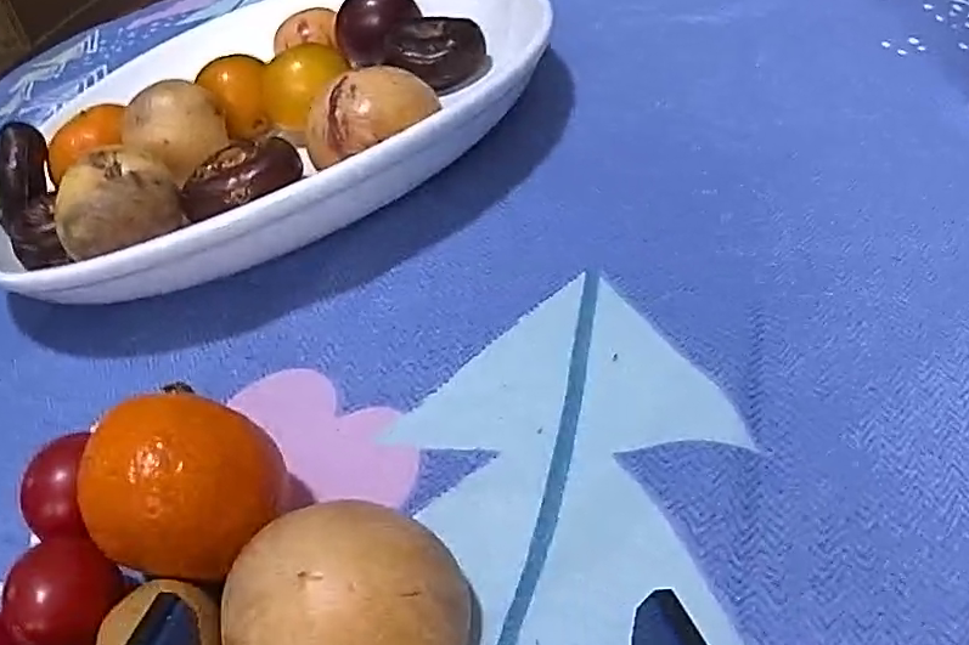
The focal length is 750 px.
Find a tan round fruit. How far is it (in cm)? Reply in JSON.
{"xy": [343, 615], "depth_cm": 12.0}
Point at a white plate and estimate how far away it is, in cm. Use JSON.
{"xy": [512, 12], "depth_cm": 27.1}
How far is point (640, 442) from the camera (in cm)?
15.8
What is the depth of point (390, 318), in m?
0.205
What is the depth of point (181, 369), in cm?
21.6
